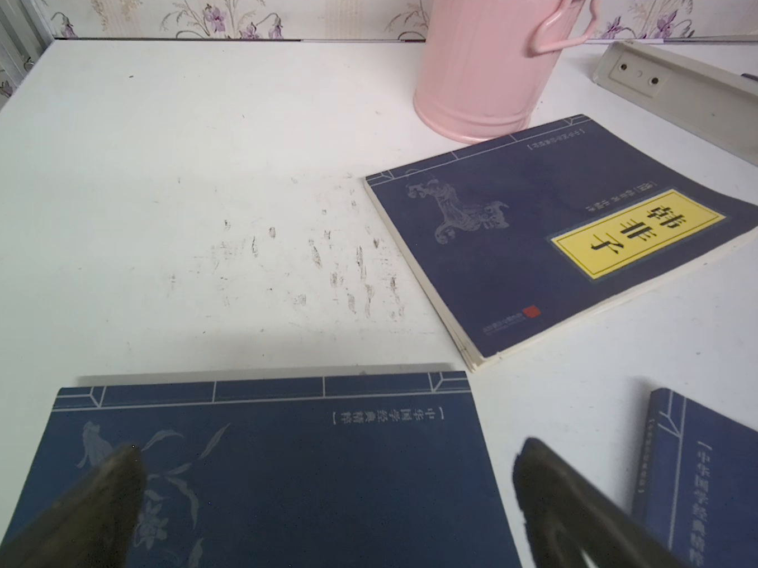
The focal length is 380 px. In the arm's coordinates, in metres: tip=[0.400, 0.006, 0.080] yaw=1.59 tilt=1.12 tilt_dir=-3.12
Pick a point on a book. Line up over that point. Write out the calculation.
Book: pixel (294, 496)
Spot straight below the gripper: (335, 493)
Error right in the image ≈ -0.016 m
Error up in the image ≈ -0.001 m
Image right, in the arm's axes = (cos(yaw), sin(yaw)) = (cos(1.59), sin(1.59)) = (-0.019, 1.000)
Image up, in the arm's axes = (-sin(yaw), cos(yaw)) = (-1.000, -0.019)
Move = error right × image right + error up × image up = -0.016 × (-0.019, 1.000) + (-0.001) × (-1.000, -0.019) = (0.001, -0.016) m
Goal = tip + move = (0.400, 0.006) + (0.001, -0.016) = (0.401, -0.010) m
Distance to move = √(0.001² + (-0.016)²) = 0.016 m
Already lined up (within 0.02 m)? 0.016 < 0.02, so yes
